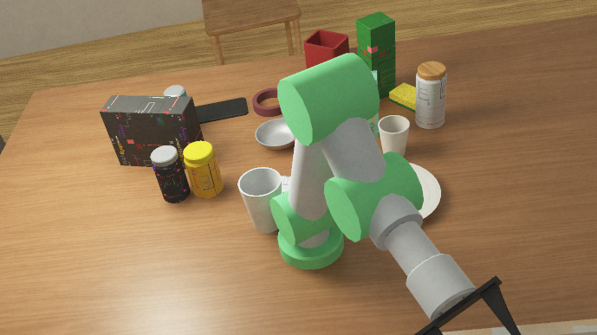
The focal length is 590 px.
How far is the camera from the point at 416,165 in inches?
50.21

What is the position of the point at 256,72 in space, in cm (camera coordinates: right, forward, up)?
(-12.1, 167.9, 27.1)

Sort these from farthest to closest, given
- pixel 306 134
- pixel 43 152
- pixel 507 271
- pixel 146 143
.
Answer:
1. pixel 43 152
2. pixel 146 143
3. pixel 507 271
4. pixel 306 134

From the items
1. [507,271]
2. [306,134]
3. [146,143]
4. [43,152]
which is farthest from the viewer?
[43,152]

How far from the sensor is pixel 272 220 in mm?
1171

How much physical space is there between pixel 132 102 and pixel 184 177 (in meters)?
0.222

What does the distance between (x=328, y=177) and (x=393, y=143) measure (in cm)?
39.6

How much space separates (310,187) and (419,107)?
0.517 meters

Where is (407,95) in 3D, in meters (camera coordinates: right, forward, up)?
(0.265, 1.458, 0.175)

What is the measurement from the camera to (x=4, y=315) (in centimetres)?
110.2

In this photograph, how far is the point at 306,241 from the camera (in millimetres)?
1095

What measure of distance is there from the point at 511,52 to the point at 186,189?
937mm

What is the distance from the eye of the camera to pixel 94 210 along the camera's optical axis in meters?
1.304

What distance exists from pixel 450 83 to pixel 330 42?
34.6 cm

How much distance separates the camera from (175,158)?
1227mm

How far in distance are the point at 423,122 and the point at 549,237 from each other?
394mm

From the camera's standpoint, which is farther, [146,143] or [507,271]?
[146,143]

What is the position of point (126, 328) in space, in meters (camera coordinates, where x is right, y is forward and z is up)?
(-0.310, 1.051, -0.292)

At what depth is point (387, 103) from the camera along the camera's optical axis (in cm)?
149.0

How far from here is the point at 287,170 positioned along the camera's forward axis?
1335 mm

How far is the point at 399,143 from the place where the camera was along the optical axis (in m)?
1.286
